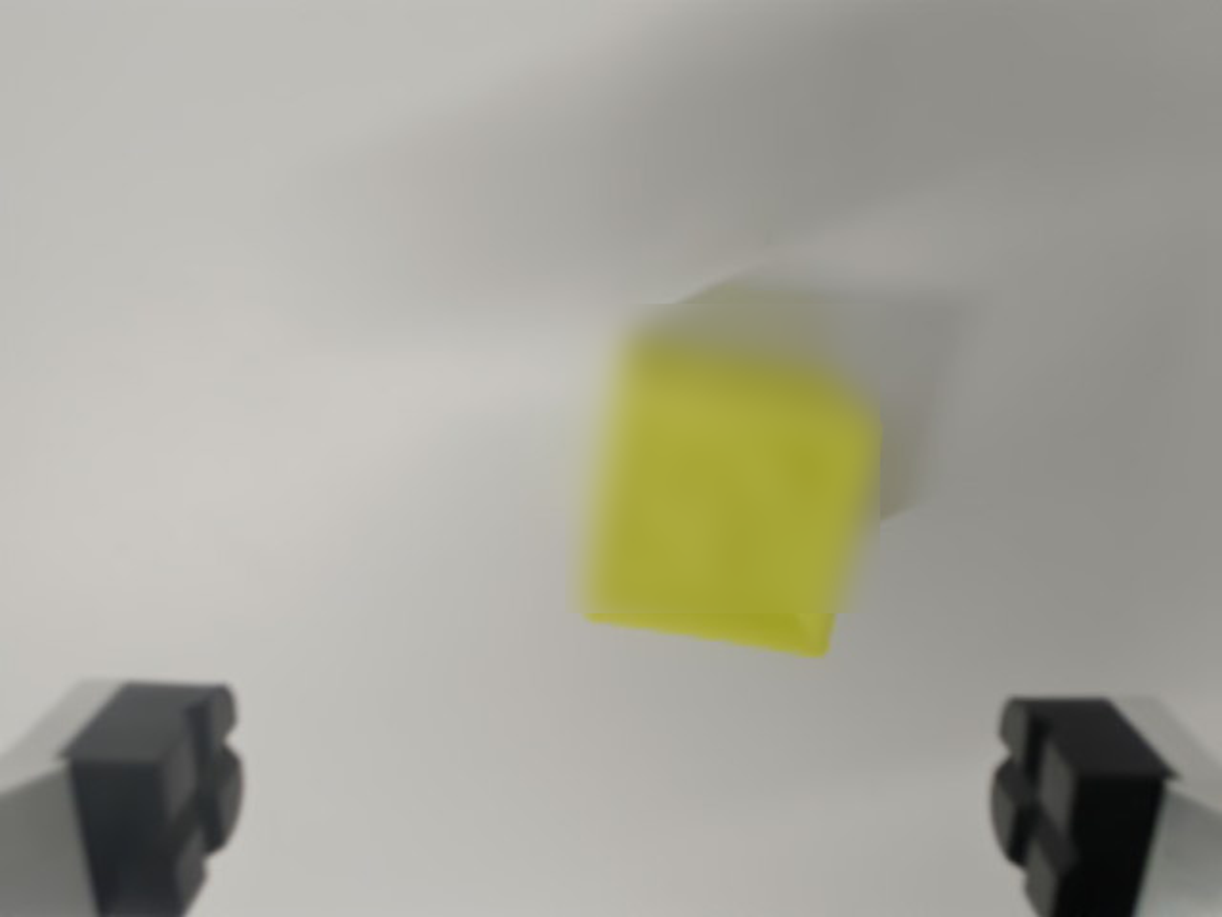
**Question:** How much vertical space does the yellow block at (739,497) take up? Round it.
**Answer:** 2 inches

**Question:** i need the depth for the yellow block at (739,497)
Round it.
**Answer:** 8 inches

